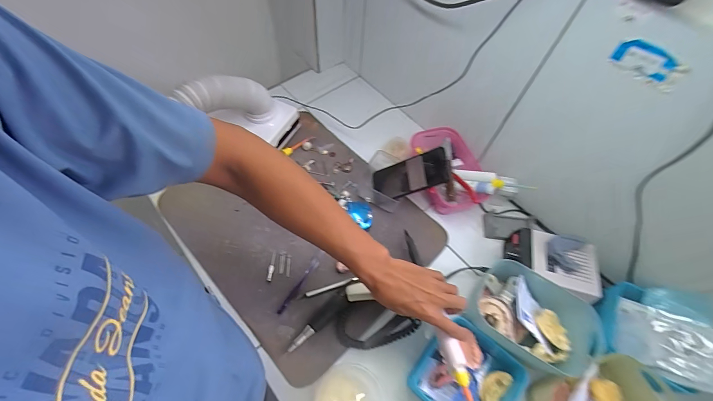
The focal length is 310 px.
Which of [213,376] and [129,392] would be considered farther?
[213,376]

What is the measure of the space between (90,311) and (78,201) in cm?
8.3

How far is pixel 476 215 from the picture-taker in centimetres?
65.8

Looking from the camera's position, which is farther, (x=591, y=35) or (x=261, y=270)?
(x=261, y=270)

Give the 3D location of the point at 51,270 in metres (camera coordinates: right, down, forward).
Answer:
(-0.180, 0.041, 0.185)

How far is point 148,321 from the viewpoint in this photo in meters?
0.267

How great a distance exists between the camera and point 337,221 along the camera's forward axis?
38.6 cm

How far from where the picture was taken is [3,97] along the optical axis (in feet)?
0.581

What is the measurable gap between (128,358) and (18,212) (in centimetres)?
13.3

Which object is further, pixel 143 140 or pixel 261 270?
pixel 261 270

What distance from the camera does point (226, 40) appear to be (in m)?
1.156

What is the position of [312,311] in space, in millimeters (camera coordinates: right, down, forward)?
(-77, 193, 544)

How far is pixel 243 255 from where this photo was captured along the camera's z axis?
1.957 ft

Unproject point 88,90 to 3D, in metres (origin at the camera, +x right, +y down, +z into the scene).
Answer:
(-0.184, -0.075, 0.215)

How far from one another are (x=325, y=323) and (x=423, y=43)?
67.7cm

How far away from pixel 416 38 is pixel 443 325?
66.4 centimetres

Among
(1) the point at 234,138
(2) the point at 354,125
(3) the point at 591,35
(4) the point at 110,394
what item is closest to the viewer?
(4) the point at 110,394

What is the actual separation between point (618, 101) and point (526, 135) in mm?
140

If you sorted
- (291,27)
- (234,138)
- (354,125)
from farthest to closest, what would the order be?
1. (291,27)
2. (354,125)
3. (234,138)

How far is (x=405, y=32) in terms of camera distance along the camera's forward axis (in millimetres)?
766

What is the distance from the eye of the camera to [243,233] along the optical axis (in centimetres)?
61.6

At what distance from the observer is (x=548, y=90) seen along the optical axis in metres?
0.520

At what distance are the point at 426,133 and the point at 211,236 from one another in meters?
0.495
